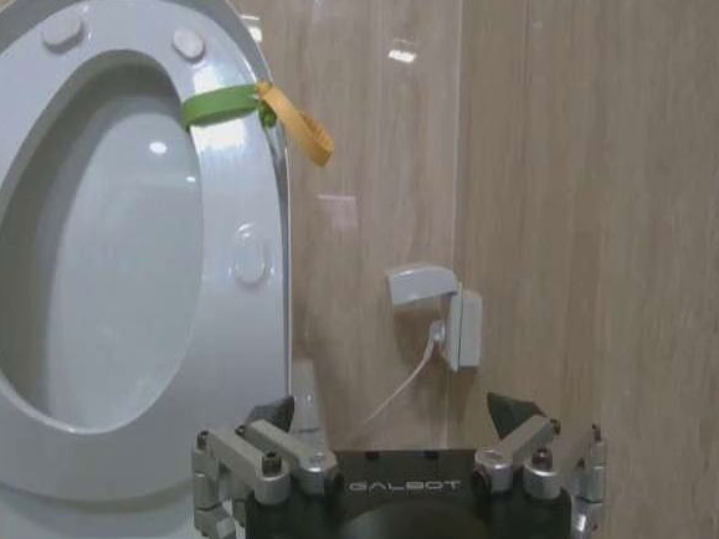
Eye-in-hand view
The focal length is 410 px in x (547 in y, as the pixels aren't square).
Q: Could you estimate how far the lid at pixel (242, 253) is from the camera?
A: About 39.9 cm.
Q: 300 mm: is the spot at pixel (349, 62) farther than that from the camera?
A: Yes.
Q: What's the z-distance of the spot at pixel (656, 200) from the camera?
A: That's 30.7 cm.
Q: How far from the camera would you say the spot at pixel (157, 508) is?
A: Around 40.4 cm.
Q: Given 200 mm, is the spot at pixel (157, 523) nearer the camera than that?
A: No.
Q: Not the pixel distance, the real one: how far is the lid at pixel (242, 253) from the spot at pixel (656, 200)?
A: Roughly 36.4 cm in a straight line.
